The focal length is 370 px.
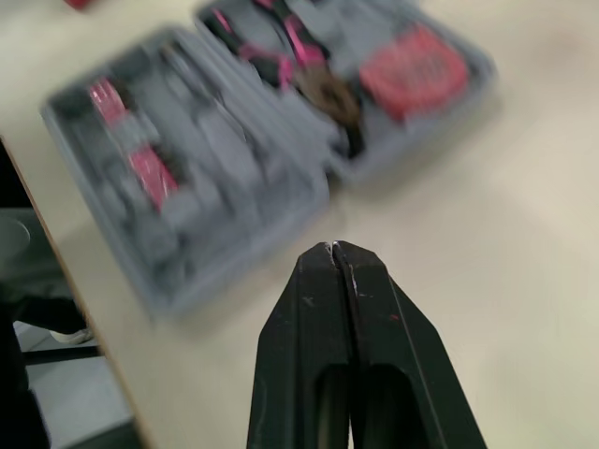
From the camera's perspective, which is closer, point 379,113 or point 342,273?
point 342,273

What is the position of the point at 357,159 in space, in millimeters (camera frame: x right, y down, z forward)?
(34, -38, 211)

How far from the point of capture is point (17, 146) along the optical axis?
27.7cm

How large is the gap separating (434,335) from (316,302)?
0.84 inches

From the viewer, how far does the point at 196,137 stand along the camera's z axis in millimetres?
242

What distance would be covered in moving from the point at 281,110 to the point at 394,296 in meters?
0.184

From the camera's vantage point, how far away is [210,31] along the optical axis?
0.274 meters

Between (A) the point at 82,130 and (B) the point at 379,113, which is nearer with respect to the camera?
(B) the point at 379,113

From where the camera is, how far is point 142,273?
0.201m

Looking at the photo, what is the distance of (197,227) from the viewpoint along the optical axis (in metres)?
0.209

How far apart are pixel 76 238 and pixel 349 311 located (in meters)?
0.226

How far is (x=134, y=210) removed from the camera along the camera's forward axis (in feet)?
0.722

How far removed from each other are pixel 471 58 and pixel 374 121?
0.229 feet

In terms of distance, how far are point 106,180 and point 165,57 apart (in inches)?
4.27

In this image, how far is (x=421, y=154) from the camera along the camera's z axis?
215 millimetres

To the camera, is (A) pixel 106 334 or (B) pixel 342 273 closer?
(B) pixel 342 273

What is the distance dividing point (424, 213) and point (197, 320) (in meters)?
0.136

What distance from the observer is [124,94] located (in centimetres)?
26.8

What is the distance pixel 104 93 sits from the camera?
26.3cm

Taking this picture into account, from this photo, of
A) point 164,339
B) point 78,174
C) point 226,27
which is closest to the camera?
point 164,339

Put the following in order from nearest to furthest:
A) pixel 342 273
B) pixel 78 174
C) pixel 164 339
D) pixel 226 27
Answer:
pixel 342 273 < pixel 164 339 < pixel 78 174 < pixel 226 27

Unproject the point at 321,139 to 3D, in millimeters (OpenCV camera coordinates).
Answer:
(13, -51, 215)

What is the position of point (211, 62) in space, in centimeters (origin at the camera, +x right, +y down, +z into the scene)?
(-6.2, -11.6, 25.7)
